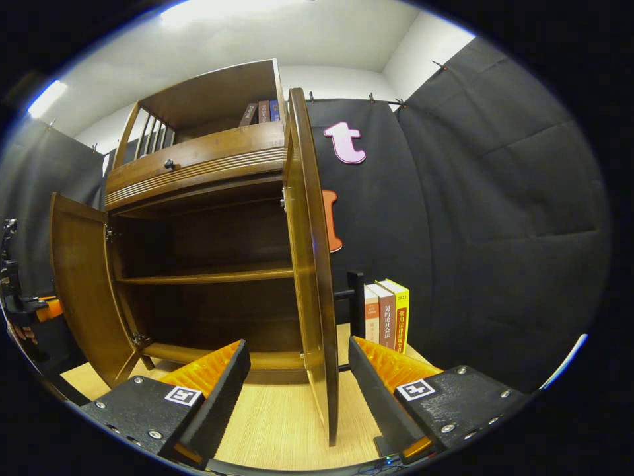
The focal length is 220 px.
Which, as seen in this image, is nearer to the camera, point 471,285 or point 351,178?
point 471,285

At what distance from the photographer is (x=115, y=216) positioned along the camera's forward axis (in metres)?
0.435

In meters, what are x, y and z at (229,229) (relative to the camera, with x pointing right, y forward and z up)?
(-0.345, 0.789, 0.042)

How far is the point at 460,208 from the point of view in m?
0.830

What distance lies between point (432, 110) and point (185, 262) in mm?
1512

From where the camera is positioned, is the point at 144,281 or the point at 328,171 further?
the point at 328,171

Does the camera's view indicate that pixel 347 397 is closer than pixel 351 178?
Yes

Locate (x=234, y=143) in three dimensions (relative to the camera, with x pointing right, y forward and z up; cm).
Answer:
(-19.6, 44.3, 26.4)

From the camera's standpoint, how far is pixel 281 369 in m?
0.439

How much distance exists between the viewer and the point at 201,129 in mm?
854

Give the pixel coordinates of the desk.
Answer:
(273, 423)

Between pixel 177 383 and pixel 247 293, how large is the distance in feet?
2.467

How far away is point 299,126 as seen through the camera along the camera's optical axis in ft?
0.498

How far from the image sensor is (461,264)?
2.762 ft

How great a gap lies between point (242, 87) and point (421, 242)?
1199mm

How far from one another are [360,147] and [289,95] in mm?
1032

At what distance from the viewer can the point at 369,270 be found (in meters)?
1.020

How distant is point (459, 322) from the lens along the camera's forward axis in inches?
32.12
